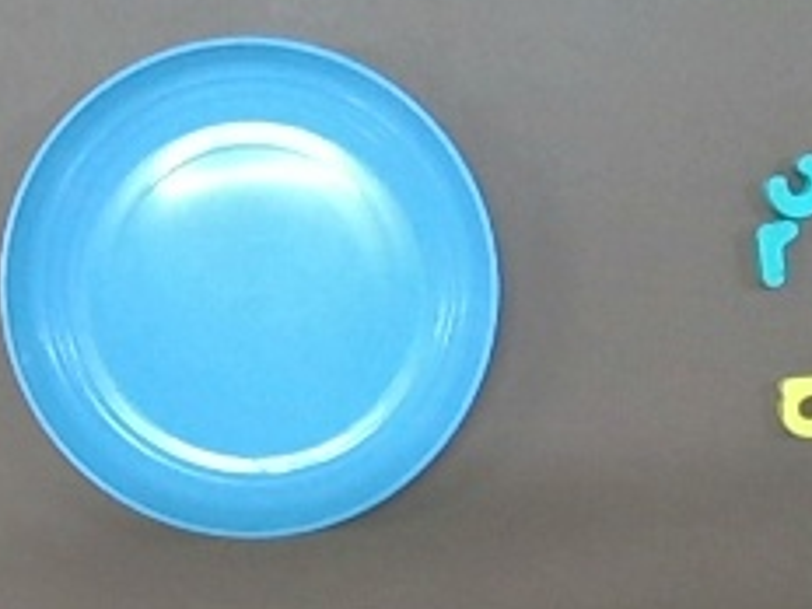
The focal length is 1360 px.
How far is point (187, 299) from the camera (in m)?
0.555
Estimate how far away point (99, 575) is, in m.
0.581
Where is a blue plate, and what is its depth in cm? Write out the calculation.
Pixel: (246, 250)
Endpoints: (248, 40), (248, 537)
Apparent size = 537 - 40 = 497 px
Actual size ~ 19.8 cm
Distance = focal length * actual size / apparent size = 1360 * 19.8 / 497 = 54.2 cm
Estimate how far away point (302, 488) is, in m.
0.558
